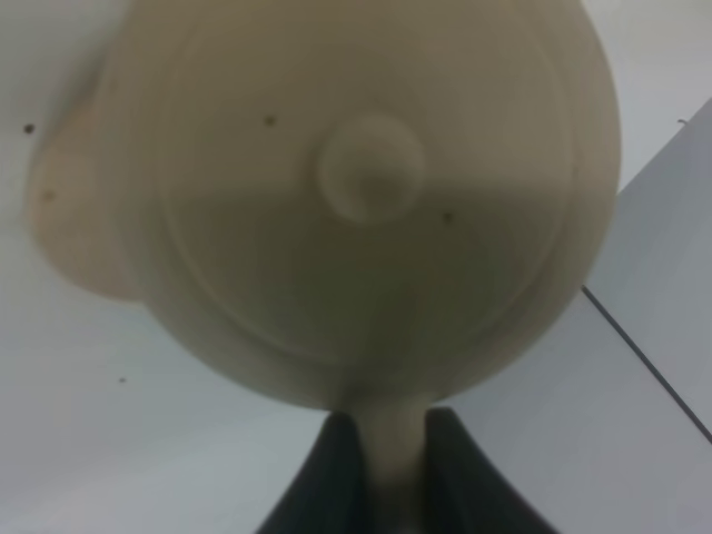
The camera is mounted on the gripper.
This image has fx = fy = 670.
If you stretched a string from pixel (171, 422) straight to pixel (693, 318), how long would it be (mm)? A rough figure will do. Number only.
364
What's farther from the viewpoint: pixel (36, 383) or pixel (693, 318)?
pixel (693, 318)
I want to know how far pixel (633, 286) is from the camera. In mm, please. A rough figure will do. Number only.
509
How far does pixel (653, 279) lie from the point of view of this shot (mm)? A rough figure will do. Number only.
500
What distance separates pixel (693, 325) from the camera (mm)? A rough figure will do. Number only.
483
